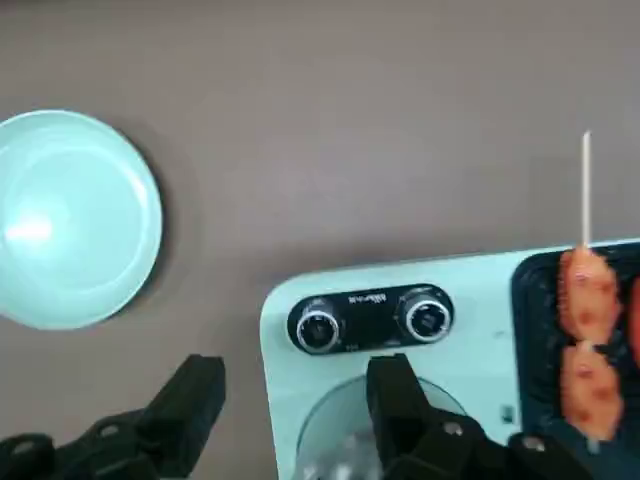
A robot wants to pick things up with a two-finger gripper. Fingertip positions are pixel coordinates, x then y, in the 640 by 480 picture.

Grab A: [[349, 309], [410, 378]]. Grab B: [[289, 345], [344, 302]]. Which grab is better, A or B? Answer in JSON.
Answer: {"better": "B", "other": "misses"}

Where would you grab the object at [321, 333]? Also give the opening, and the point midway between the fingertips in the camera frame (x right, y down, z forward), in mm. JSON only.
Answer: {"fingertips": [[289, 303], [337, 353]], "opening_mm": 56, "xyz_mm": [-7, 68, 312]}

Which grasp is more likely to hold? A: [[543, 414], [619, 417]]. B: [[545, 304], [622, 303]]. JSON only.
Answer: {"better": "B", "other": "off_balance"}

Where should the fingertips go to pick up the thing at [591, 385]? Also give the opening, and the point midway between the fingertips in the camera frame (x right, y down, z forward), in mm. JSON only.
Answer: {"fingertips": [[530, 322], [639, 320]], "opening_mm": 84, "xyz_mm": [207, 61, 303]}

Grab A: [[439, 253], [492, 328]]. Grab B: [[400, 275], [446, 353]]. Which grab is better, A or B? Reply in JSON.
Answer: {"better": "B", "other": "misses"}

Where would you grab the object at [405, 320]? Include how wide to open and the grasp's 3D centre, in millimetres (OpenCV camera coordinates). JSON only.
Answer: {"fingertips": [[393, 340], [454, 290]], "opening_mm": 63, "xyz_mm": [80, 57, 307]}

